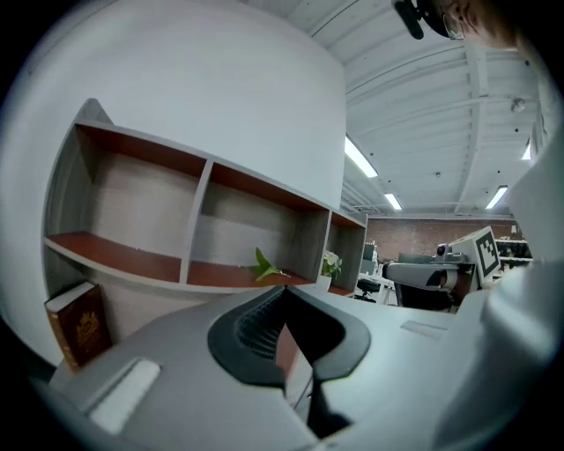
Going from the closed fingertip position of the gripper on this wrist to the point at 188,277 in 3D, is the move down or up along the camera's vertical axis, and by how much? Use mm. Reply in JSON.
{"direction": "down", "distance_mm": 44}

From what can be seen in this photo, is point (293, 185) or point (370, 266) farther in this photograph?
point (370, 266)

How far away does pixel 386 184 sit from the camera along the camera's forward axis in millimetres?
2729

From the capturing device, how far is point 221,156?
31.8 cm

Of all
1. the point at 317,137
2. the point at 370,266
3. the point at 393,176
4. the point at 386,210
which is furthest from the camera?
the point at 386,210

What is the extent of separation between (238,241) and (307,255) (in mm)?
201

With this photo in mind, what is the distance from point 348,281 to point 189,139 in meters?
0.728

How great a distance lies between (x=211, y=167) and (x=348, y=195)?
4231mm

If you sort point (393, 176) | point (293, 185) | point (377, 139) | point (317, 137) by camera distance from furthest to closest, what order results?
point (393, 176) → point (377, 139) → point (317, 137) → point (293, 185)

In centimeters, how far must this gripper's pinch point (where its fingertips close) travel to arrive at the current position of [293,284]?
21.7

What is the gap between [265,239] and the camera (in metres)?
0.395

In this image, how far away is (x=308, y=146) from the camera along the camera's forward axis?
48.6 cm

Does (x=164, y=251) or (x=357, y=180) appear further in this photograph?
(x=357, y=180)

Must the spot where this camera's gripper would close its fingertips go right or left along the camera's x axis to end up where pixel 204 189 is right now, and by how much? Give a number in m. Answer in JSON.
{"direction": "left", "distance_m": 0.145}

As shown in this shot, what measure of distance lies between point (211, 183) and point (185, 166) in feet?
0.281

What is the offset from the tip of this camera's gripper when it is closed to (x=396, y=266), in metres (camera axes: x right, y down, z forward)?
(0.141, 0.005, 0.031)

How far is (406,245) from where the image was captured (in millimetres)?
3307

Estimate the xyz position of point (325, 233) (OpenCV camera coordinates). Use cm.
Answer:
(11.2, 2.9, 34.6)

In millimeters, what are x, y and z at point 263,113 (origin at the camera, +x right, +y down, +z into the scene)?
(-70, -372, 371)

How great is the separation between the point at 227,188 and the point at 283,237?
0.226 meters

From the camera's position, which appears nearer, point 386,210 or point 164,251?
point 164,251

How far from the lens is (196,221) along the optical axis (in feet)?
0.654

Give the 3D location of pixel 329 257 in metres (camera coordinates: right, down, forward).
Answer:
(0.147, 0.113, 0.410)

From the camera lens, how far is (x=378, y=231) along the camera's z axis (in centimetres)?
411.0

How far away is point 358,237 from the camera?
51.0cm

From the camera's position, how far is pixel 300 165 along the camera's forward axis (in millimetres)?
464

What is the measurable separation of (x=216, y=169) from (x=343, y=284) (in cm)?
60.0
